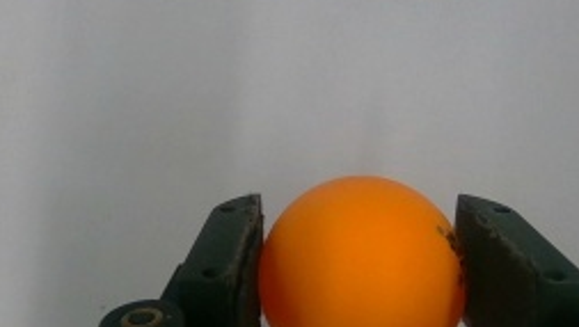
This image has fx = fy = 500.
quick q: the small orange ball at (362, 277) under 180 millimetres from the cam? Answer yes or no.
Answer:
yes
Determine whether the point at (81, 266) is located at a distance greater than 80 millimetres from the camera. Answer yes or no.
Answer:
yes
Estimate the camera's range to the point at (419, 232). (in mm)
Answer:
Maybe 76 millimetres.
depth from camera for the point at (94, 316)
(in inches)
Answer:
I'd say 6.8 inches.
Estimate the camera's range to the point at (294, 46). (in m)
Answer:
That's 0.182 metres.
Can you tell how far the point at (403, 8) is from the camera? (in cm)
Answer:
Around 18.0 centimetres.
